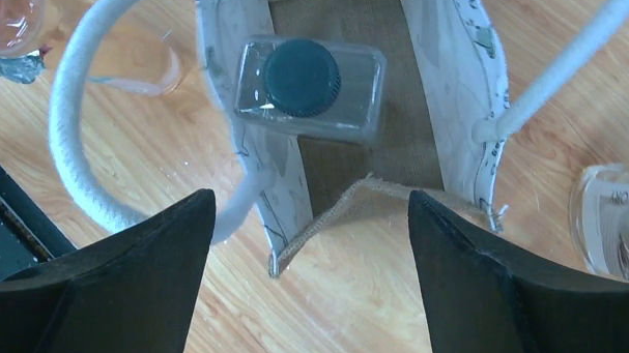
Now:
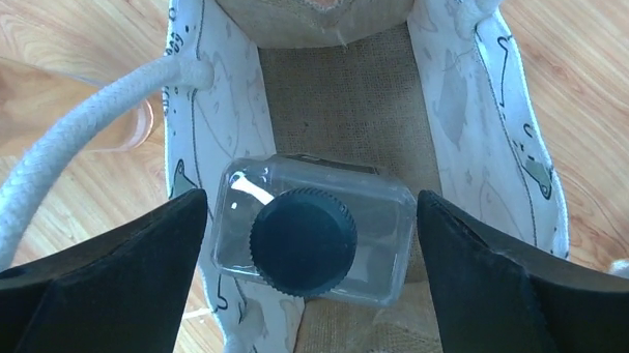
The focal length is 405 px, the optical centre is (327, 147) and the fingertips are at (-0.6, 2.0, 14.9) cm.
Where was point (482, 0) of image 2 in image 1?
out of view
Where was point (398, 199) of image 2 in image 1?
[373, 54]
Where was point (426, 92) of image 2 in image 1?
[411, 30]
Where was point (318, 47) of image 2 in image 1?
out of view
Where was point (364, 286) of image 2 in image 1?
[347, 117]
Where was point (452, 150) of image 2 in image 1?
[433, 70]
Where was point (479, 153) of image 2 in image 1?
[450, 58]
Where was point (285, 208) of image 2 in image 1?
[286, 49]
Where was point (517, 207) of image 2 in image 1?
[478, 85]
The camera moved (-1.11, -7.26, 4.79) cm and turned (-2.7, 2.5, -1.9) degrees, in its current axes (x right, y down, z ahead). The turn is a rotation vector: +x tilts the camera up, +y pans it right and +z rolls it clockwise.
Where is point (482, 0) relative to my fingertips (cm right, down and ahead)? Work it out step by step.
In image 1: out of view, so can't triangulate
Estimated depth ≈ 14.6 cm
Right of the camera = (x - centre x) × depth / focal length = (482 - 327) × 14.6 / 405 = 5.6 cm
Down from the camera = (y - centre y) × depth / focal length = (0 - 147) × 14.6 / 405 = -5.3 cm
From the fingertips = (right, down, depth) - fingertips = (5.6, -5.3, 14.6) - (-0.6, 2.0, 14.9) = (6.2, -7.3, -0.3) cm
Would closing now pinch that exact spot? no
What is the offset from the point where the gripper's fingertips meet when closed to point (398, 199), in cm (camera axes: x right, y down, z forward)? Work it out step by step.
In image 1: (373, 54)
Lens distortion: small
With the camera's turn undone = (373, 54) rotated by (2.7, -2.5, 1.9) degrees = (359, 35)
Disparity in y = 35 - 199 = -164 px
Pixels from centre = 35 - 147 = -112 px
Depth = (focal length × move down - pixels from centre × move ahead) / disparity = (405 × (-7.26) - (-112) × 4.79) / (-164) = (-2940.3 - (-536.48)) / (-164) = -2403.82 / (-164) = 14.7 cm
Right of the camera = (x - centre x) × depth / focal length = (398 - 327) × 14.7 / 405 = 2.6 cm
Down from the camera = (y - centre y) × depth / focal length = (199 - 147) × 14.7 / 405 = 1.9 cm
From the fingertips = (right, down, depth) - fingertips = (2.6, 1.9, 14.7) - (-0.6, 2.0, 14.9) = (3.2, -0.1, -0.2) cm
Would closing now pinch that exact spot? maybe
